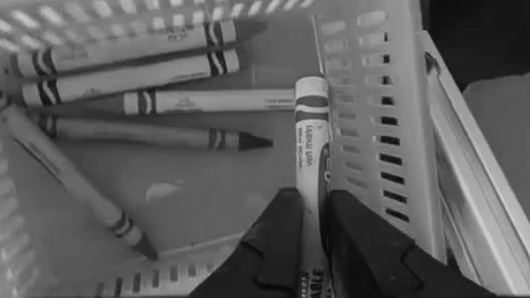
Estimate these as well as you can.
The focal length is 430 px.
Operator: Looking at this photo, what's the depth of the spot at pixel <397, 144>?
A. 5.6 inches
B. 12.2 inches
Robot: A
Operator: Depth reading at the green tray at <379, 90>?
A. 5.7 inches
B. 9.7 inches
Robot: A
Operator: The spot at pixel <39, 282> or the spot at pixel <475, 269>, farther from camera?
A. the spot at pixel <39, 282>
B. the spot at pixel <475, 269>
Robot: A
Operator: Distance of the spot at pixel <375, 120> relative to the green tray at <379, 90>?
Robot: 0.5 inches
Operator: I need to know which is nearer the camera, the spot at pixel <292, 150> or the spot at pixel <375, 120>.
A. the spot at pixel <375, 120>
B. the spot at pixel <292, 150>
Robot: A
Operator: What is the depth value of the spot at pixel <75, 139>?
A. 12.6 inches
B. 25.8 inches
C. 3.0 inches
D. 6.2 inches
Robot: D
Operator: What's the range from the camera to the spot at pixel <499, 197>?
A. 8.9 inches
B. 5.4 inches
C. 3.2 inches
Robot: B
